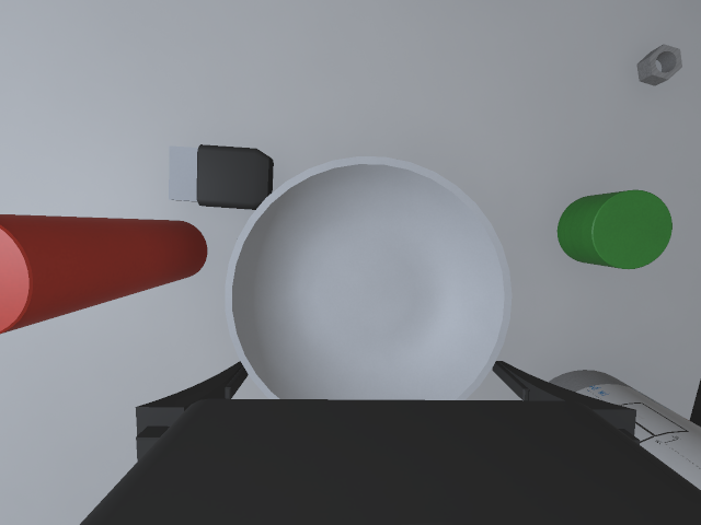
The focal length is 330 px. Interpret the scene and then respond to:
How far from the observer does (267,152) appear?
6.08 inches

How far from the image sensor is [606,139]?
0.151 meters

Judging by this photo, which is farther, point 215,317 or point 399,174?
point 215,317

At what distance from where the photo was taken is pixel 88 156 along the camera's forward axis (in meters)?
0.156

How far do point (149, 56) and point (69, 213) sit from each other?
0.273 ft

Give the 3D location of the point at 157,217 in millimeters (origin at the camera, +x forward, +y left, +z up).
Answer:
(159, 93, 22)

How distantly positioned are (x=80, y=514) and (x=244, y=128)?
0.719 feet

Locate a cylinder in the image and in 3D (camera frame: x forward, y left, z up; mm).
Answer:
(88,263), at (89, 70, 0)

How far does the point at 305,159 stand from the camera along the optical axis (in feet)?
0.507

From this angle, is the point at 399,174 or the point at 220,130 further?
the point at 220,130

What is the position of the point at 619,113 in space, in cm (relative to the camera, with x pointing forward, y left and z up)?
(15.0, -12.2, 6.8)

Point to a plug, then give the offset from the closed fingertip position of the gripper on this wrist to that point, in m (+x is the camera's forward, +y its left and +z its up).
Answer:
[220,176], offset (-0.005, 0.067, 0.084)

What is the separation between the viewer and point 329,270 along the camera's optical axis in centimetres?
15.6

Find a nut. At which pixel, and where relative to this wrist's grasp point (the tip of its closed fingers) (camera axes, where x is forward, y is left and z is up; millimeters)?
(666,60), offset (-6, -128, 135)

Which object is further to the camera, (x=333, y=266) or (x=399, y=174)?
(x=333, y=266)

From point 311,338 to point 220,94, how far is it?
0.397 feet

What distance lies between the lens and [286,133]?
15.3 cm

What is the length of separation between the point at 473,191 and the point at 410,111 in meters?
0.047

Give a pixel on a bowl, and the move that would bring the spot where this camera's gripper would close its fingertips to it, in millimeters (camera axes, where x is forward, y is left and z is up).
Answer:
[368,287], offset (6, 1, 35)

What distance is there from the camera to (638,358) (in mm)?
162

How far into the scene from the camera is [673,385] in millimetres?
163
